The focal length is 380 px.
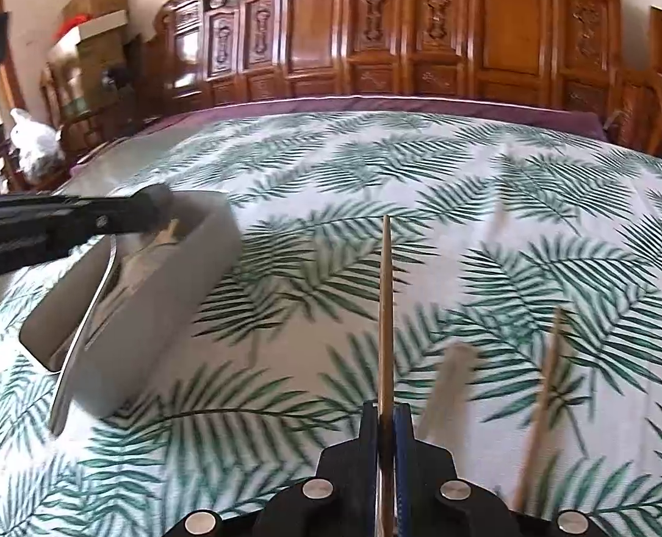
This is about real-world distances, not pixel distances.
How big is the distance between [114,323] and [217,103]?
1598 millimetres

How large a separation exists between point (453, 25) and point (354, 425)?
1246mm

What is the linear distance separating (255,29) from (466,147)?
51.36 inches

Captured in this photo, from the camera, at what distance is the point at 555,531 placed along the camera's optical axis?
51 mm

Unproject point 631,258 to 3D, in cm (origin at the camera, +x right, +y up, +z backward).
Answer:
(25.4, 1.9, -24.8)

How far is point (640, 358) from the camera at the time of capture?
0.176 meters

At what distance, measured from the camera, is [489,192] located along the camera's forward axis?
354mm

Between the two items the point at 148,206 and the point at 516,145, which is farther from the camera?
the point at 516,145

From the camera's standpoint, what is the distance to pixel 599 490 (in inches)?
4.93

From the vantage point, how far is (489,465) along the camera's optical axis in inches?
6.03

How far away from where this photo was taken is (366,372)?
213 millimetres

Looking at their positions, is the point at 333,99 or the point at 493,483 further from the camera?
the point at 333,99

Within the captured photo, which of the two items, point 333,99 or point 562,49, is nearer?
point 562,49

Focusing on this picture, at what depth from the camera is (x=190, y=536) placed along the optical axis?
59mm

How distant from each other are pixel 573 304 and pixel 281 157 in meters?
0.412

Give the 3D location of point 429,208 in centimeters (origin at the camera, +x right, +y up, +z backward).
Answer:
(9.0, 5.8, -34.2)

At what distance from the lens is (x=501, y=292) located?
244 millimetres

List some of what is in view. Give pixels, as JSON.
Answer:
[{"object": "knife", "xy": [82, 332]}]
